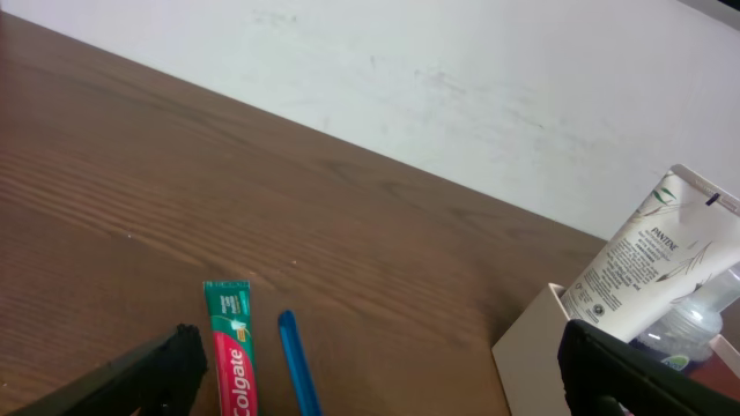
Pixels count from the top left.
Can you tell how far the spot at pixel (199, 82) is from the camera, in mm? Close to 580mm.
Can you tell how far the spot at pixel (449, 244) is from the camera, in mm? Close to 477mm.
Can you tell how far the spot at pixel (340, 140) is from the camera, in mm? Close to 611mm.
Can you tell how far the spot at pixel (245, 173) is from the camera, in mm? Close to 438mm.
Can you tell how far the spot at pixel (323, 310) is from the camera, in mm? Close to 318mm.
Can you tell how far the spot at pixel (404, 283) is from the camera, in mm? Close to 385mm.
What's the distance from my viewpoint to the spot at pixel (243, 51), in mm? It's 554mm away.
